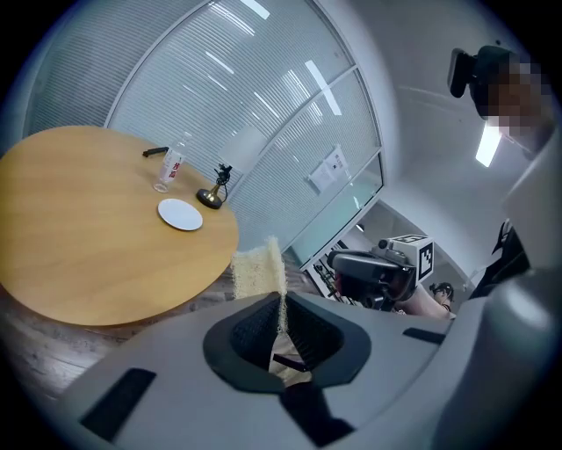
### closer to camera: point (337, 119) or point (339, 323)?
Weighing point (337, 119) against point (339, 323) for camera distance, the nearer is point (339, 323).

### closer to camera: point (198, 252) or point (304, 248)?
Weighing point (198, 252) against point (304, 248) for camera distance, the nearer is point (198, 252).

### closer to camera: point (234, 118) or point (336, 134)?
Weighing point (234, 118) against point (336, 134) for camera distance, the nearer is point (234, 118).

### How much distance separates the camera from point (234, 316)? [mm] No need to be exact.
The picture puts point (234, 316) at a depth of 64 millimeters.

### Tell me how far it is between point (198, 252) and point (337, 119). [mm] No need to be exact.
Going straight from point (198, 252) to point (337, 119) covers 1531 millimeters.

### How far is point (304, 248) from point (234, 118)? [mm] No need to be exact.
The real-world distance between point (304, 248) and point (234, 118) is approximately 2342 millimeters.

